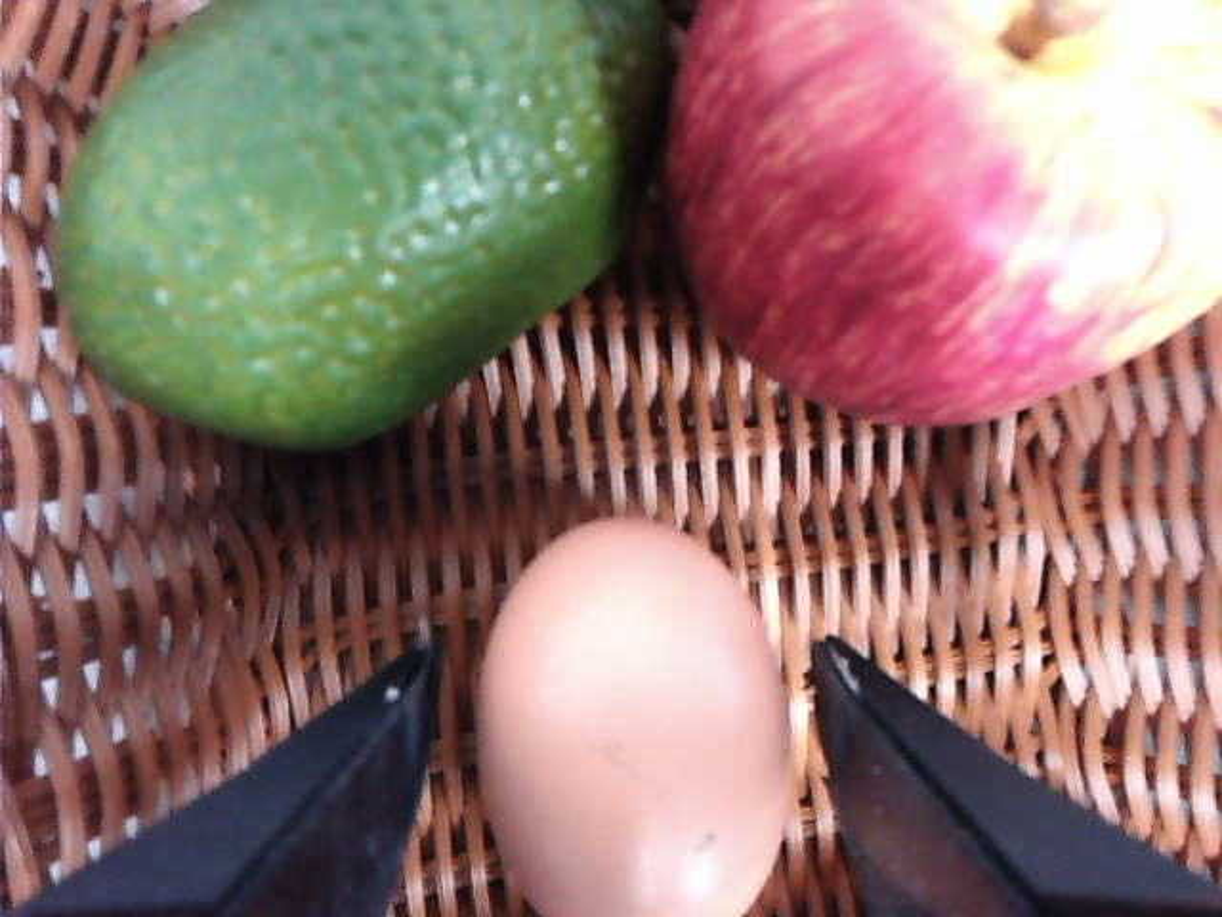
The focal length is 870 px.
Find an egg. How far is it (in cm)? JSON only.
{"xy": [634, 736], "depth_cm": 10.8}
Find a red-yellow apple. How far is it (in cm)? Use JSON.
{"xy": [955, 190], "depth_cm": 8.1}
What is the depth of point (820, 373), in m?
0.105
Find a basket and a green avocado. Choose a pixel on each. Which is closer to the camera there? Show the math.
Basket: at (917, 518), depth ≈ 15.0 cm
Green avocado: at (344, 201), depth ≈ 9.1 cm
Comparison: 9.1 < 15.0
Answer: green avocado
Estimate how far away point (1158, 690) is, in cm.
13.7
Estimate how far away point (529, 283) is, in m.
0.110
